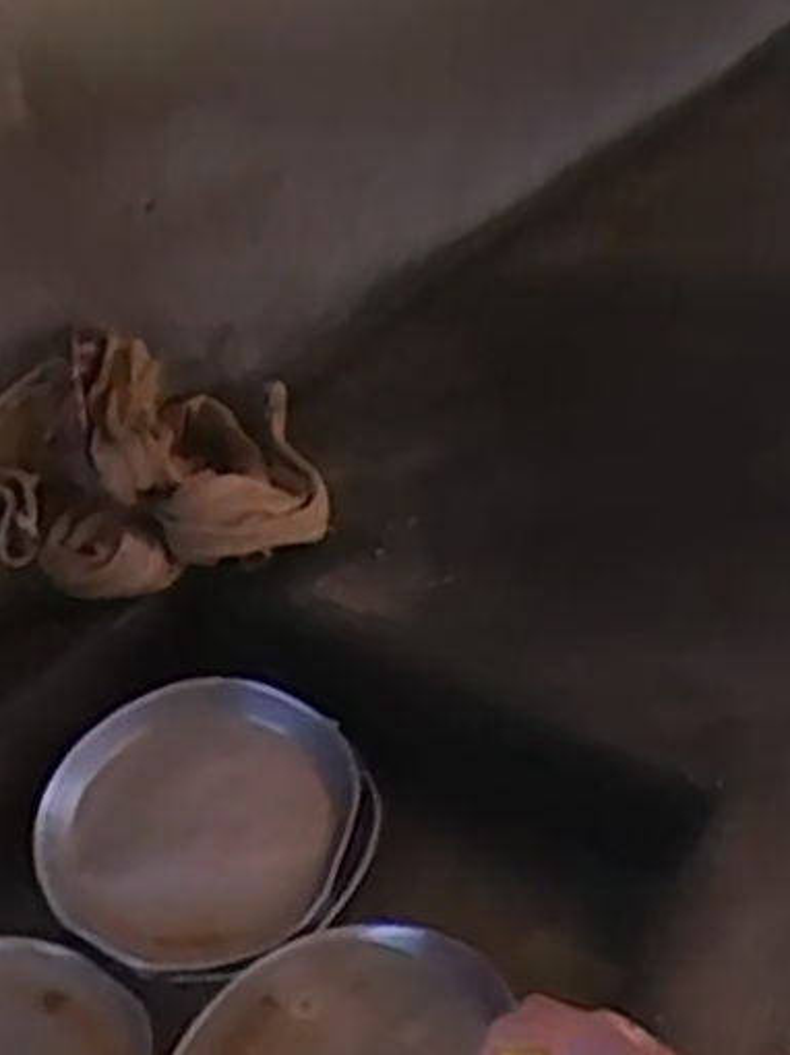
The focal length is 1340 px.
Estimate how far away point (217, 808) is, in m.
0.866
